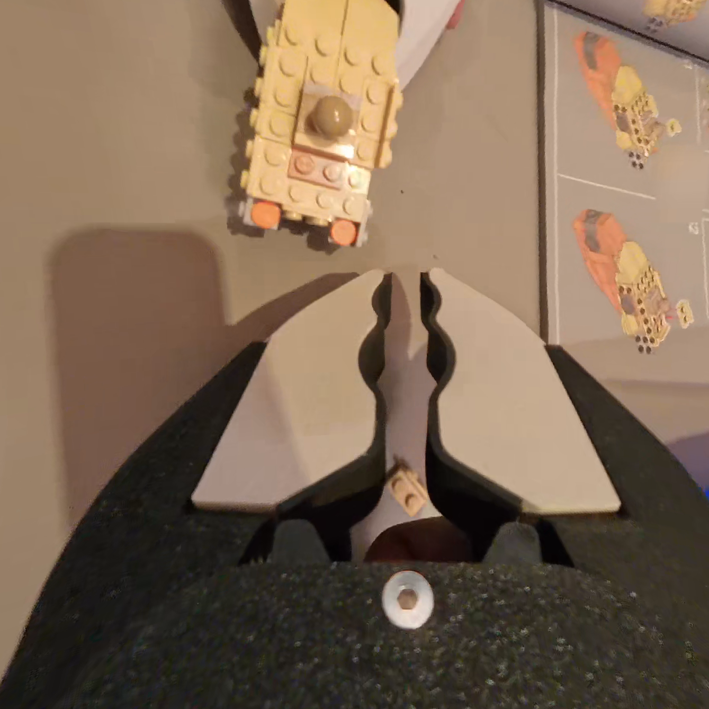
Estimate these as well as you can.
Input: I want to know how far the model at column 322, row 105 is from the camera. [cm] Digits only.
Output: 11.2
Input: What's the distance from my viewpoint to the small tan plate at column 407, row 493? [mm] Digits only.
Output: 165
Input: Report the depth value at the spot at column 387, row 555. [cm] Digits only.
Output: 16.1
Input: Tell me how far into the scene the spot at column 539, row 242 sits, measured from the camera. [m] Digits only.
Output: 0.183
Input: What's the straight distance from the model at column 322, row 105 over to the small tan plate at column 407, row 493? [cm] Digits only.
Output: 13.4
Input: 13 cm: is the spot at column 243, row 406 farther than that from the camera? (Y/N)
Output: N.
